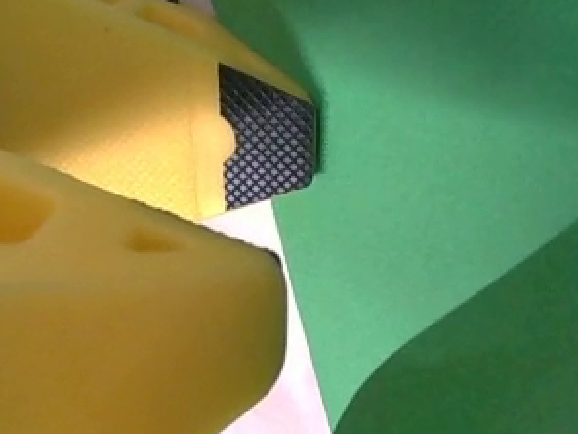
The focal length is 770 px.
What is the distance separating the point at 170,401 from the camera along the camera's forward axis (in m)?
0.07

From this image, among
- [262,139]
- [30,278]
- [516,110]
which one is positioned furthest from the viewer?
[262,139]

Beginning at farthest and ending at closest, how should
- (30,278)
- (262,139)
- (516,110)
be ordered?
(262,139), (516,110), (30,278)

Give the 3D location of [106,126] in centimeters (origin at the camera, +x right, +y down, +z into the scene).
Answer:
(-2.8, -1.4, 12.6)

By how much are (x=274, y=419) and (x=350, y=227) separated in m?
0.06

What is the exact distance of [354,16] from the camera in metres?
0.11

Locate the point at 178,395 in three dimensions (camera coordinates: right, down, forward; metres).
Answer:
(-0.010, 0.017, 0.071)

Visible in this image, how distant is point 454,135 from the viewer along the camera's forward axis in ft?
0.33

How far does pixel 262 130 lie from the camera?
12.3cm

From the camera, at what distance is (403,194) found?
0.11 m

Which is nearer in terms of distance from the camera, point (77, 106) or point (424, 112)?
point (424, 112)

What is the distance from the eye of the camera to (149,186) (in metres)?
0.13

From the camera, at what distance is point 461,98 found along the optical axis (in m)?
0.10

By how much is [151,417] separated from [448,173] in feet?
0.17

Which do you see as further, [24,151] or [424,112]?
[24,151]

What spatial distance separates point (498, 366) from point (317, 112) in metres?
0.06

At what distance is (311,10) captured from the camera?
118 mm

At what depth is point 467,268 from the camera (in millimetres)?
104

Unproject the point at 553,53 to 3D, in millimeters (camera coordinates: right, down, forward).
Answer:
(29, -18, 86)

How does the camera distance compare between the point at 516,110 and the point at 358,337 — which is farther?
the point at 358,337

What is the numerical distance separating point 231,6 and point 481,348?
0.269ft

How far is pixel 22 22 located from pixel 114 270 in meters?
0.07

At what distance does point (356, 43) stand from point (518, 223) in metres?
0.04
